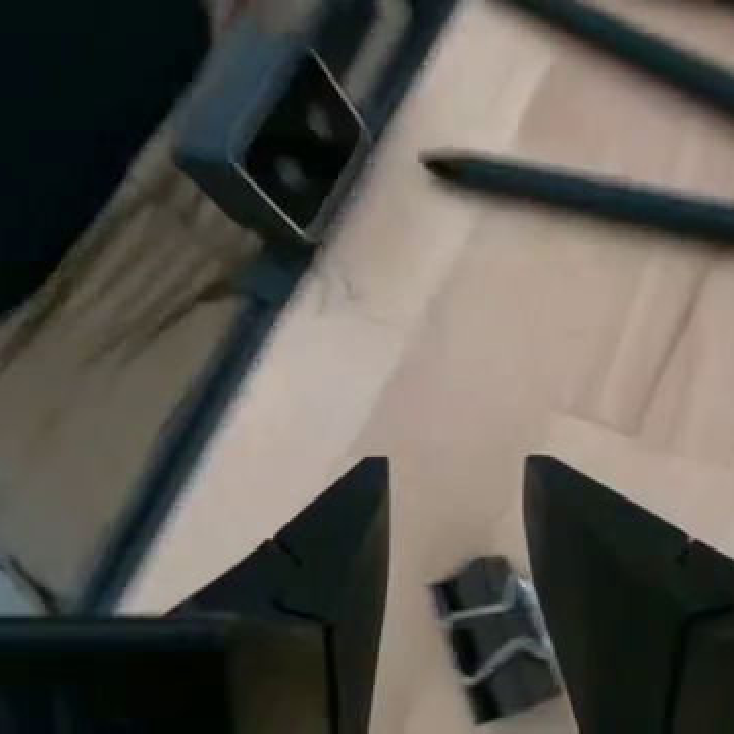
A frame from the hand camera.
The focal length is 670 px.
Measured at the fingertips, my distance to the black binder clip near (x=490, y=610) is 2.3 inches.
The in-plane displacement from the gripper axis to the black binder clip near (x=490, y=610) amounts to 0.5 inches to the right and 2.0 inches down.
